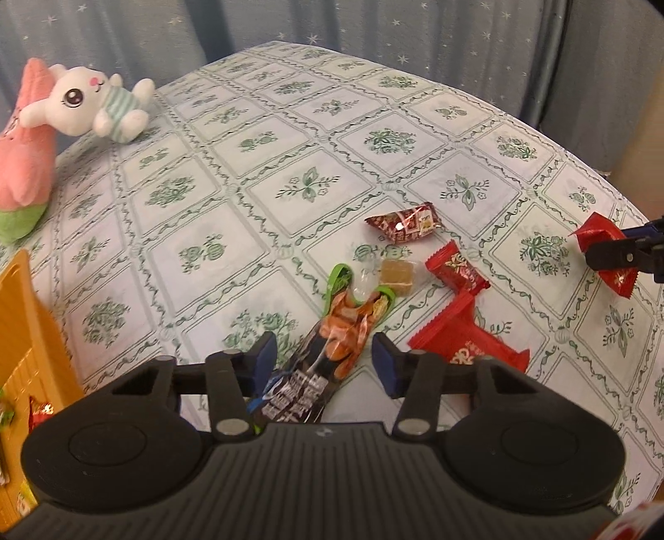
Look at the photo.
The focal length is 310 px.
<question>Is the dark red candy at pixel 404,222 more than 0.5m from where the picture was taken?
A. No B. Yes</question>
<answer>A</answer>
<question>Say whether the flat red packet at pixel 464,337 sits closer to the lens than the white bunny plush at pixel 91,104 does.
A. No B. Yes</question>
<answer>B</answer>
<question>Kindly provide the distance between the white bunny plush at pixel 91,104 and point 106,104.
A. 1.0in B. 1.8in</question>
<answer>A</answer>
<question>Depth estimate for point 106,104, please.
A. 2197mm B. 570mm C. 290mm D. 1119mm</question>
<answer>C</answer>
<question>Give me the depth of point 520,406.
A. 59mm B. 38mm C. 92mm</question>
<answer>A</answer>
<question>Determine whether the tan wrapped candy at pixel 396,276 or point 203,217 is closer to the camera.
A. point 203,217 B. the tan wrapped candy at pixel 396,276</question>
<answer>B</answer>
